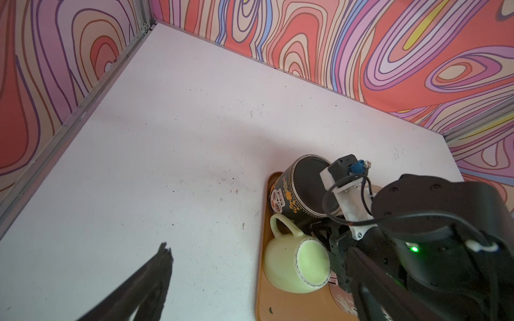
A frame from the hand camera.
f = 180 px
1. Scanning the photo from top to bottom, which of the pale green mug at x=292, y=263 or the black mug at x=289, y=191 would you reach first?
the black mug
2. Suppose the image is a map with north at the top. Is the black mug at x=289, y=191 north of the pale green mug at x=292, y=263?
yes
